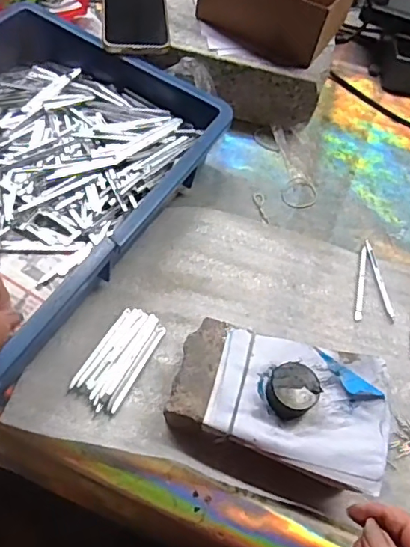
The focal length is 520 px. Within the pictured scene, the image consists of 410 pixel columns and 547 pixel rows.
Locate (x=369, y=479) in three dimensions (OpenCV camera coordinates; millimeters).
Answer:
(121, 153, 397)

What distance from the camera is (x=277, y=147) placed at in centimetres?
61.0

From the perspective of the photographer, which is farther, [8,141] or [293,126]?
[293,126]

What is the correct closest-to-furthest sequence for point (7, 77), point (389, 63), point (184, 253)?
point (184, 253)
point (7, 77)
point (389, 63)

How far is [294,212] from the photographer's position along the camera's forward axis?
573mm

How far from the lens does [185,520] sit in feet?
1.356

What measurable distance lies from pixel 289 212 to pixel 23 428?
34.3 centimetres

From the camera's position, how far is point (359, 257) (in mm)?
550

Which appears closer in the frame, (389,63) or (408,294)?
(408,294)

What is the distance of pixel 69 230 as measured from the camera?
20.00 inches

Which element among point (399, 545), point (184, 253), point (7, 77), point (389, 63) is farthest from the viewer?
point (389, 63)

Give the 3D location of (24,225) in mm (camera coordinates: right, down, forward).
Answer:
(-172, -46, 489)

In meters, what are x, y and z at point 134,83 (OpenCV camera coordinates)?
(-0.078, -0.210, 0.573)

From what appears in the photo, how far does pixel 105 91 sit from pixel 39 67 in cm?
8.8

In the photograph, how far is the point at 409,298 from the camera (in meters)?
0.525

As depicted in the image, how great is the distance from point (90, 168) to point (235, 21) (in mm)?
236

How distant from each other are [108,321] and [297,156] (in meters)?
0.294

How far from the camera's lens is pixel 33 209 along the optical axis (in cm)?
50.4

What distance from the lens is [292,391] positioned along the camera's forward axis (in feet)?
1.321

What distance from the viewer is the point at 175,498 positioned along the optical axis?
1.365ft

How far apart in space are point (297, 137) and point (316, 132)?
0.032 meters

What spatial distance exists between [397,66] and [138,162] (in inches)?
15.34

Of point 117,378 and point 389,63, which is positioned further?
point 389,63
